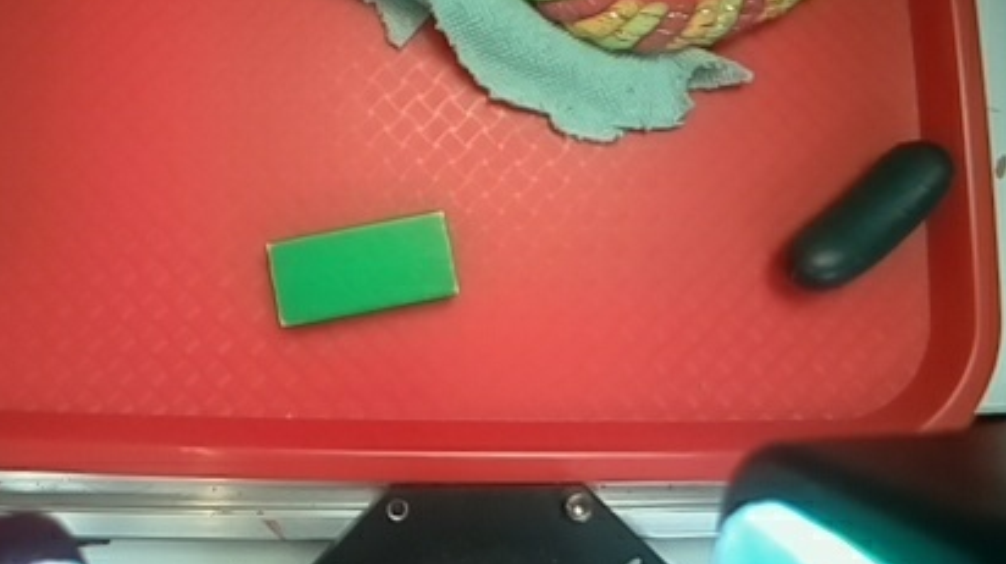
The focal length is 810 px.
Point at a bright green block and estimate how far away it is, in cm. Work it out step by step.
Position in the image: (362, 269)
Opposite edges: (272, 287), (451, 253)
Apparent size = sqrt((451 - 272)^2 + (287 - 253)^2) = 182 px
Real size ≈ 6.3 cm
Depth = focal length * real size / apparent size = 810 * 6.3 / 182 = 28.0 cm
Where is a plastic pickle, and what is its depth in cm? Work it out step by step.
Position in the image: (870, 213)
Opposite edges: (848, 192), (897, 246)
Apparent size = sqrt((897 - 848)^2 + (246 - 192)^2) = 73 px
Real size ≈ 2.6 cm
Depth = focal length * real size / apparent size = 810 * 2.6 / 73 = 28.8 cm
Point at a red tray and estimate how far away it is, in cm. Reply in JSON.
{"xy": [72, 8], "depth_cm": 29.5}
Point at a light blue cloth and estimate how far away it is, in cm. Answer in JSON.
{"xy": [487, 8], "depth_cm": 28.3}
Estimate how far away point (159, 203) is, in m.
0.290
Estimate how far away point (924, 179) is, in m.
0.281
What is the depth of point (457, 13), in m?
0.284
